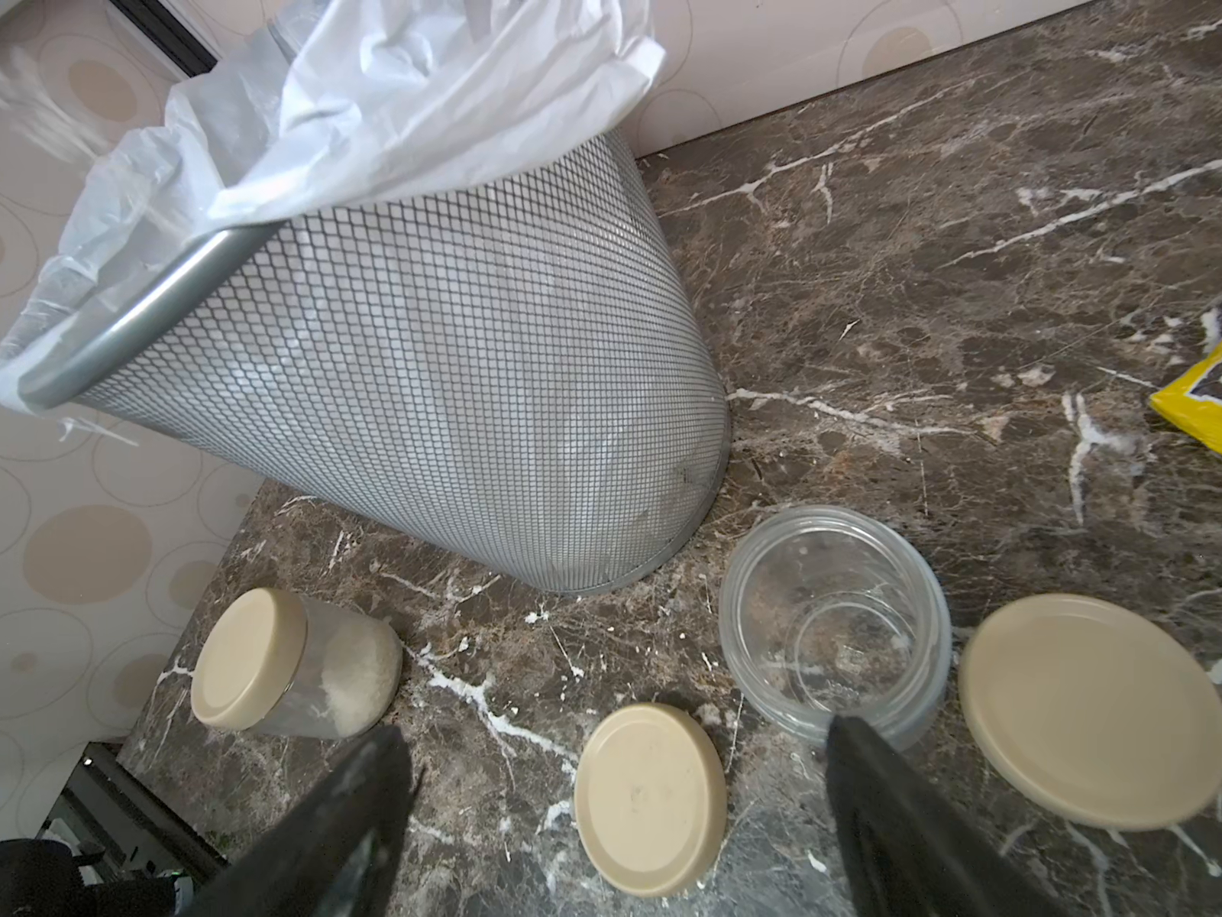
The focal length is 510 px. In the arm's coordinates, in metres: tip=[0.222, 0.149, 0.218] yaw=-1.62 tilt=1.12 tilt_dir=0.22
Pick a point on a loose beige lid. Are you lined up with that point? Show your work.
Loose beige lid: at (650, 797)
Where the gripper would land if lowered straight down: (827, 796)
Gap right in the image ≈ -0.086 m
Gap up in the image ≈ -0.001 m
Image right, in the arm's axes = (cos(yaw), sin(yaw)) = (cos(-1.62), sin(-1.62)) = (-0.049, -0.999)
Image up, in the arm's axes = (-sin(yaw), cos(yaw)) = (0.999, -0.049)
Move = gap right · image right + gap up · image up = -0.086 · (-0.049, -0.999) + (-0.001) · (0.999, -0.049) = (0.003, 0.086) m
Goal = tip + move = (0.222, 0.149) + (0.003, 0.086) = (0.225, 0.235) m
Length of the move = √(0.003² + 0.086²) = 0.086 m
Lined up (within 0.02 m)? 0.086 ≥ 0.02, so no
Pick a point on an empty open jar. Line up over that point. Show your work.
Empty open jar: at (832, 627)
Where the gripper would land if lowered straight down: (827, 796)
Gap right in the image ≈ 0.017 m
Gap up in the image ≈ 0.072 m
Image right, in the arm's axes = (cos(yaw), sin(yaw)) = (cos(-1.62), sin(-1.62)) = (-0.049, -0.999)
Image up, in the arm's axes = (-sin(yaw), cos(yaw)) = (0.999, -0.049)
Move = gap right · image right + gap up · image up = 0.017 · (-0.049, -0.999) + 0.072 · (0.999, -0.049) = (0.071, -0.021) m
Goal = tip + move = (0.222, 0.149) + (0.071, -0.021) = (0.293, 0.128) m
Length of the move = √(0.071² + (-0.021)²) = 0.074 m
Lined up before moving (within 0.02 m)? 0.074 ≥ 0.02, so no
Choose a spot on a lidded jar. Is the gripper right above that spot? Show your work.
Lidded jar: at (292, 675)
Where the gripper would land if lowered straight down: (827, 796)
Gap right in the image ≈ -0.301 m
Gap up in the image ≈ 0.059 m
Image right, in the arm's axes = (cos(yaw), sin(yaw)) = (cos(-1.62), sin(-1.62)) = (-0.049, -0.999)
Image up, in the arm's axes = (-sin(yaw), cos(yaw)) = (0.999, -0.049)
Move = gap right · image right + gap up · image up = -0.301 · (-0.049, -0.999) + 0.059 · (0.999, -0.049) = (0.074, 0.298) m
Goal = tip + move = (0.222, 0.149) + (0.074, 0.298) = (0.296, 0.447) m
Length of the move = √(0.074² + 0.298²) = 0.307 m
Lined up (within 0.02 m)? 0.307 ≥ 0.02, so no
